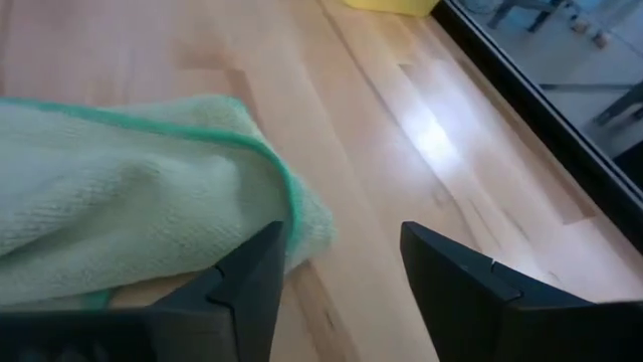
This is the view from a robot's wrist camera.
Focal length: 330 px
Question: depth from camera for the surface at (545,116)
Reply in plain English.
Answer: From where the picture was taken, the surface at (545,116) is about 269 mm away.

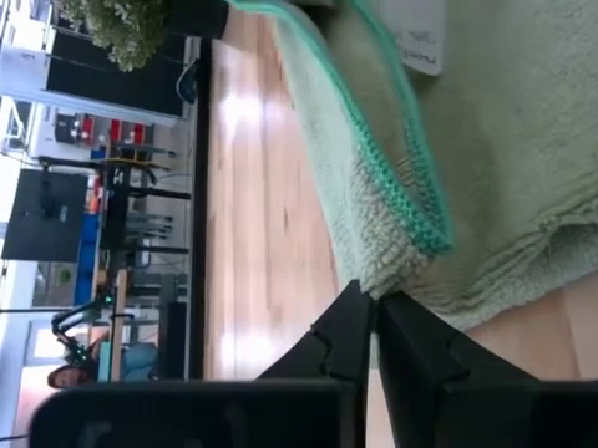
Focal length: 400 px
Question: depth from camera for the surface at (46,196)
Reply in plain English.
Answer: From where the picture was taken, the surface at (46,196) is about 3318 mm away.

